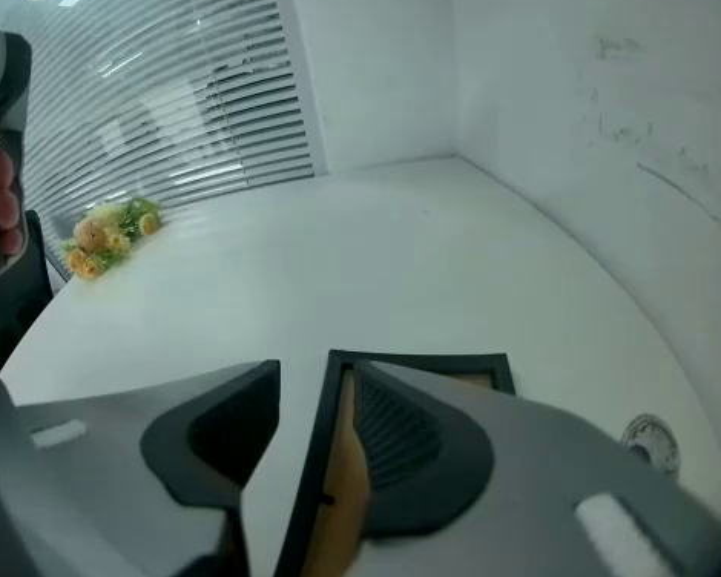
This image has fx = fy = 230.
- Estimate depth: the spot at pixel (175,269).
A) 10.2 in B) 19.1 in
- A
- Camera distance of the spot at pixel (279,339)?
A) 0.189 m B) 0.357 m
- A
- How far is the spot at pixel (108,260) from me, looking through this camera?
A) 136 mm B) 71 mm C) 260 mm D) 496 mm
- C
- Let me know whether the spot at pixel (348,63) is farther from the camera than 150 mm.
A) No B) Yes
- B
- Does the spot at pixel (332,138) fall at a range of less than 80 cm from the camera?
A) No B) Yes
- B
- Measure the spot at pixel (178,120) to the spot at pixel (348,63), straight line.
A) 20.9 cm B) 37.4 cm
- B
